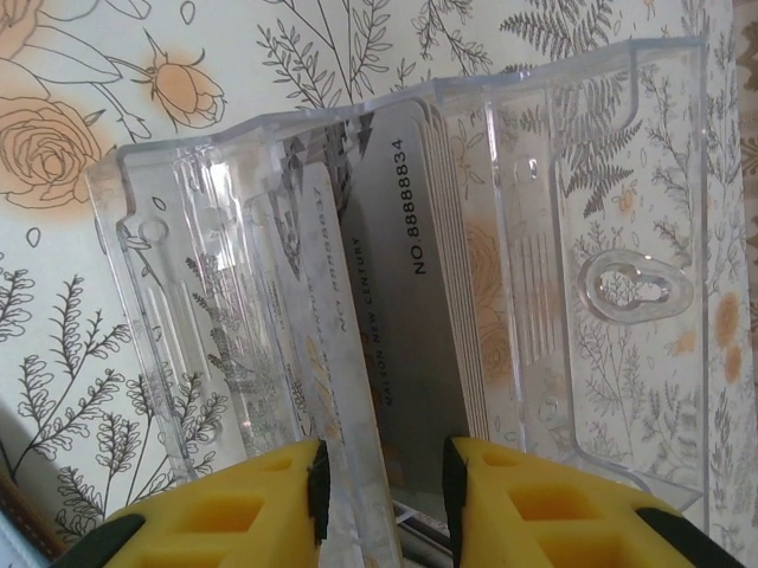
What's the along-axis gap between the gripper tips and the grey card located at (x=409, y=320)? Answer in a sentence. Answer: Measured along the approach axis, the fingertips are short of the grey card located at (x=409, y=320) by 10 mm.
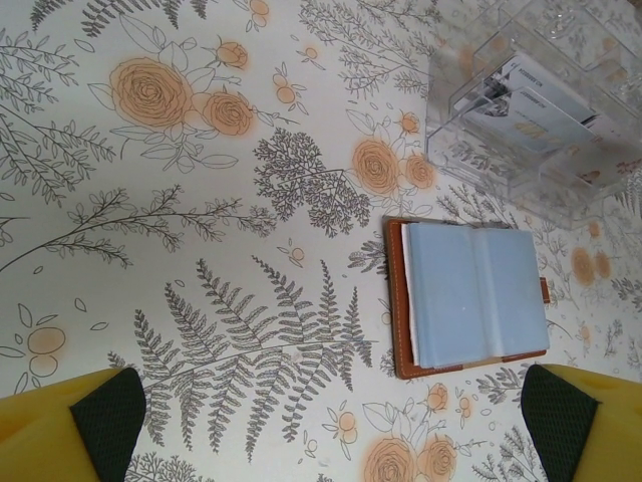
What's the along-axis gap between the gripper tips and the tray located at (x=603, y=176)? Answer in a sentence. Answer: Measured along the approach axis, the fingertips are short of the tray located at (x=603, y=176) by 258 mm.
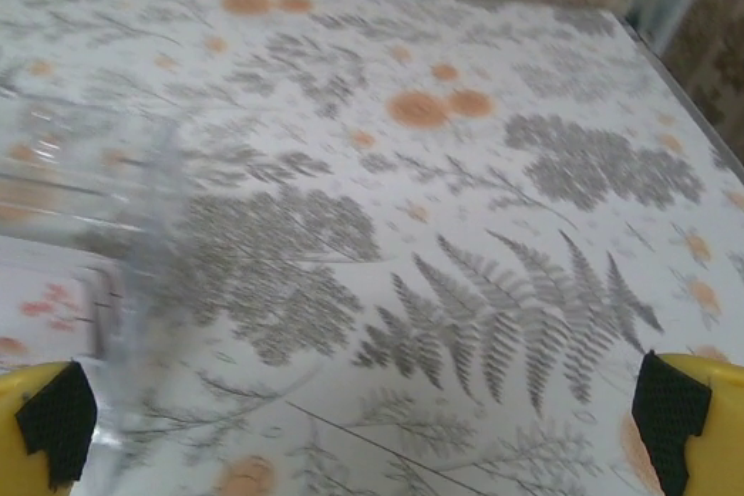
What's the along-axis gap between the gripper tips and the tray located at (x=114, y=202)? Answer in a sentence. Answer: Measured along the approach axis, the fingertips are short of the tray located at (x=114, y=202) by 191 mm.
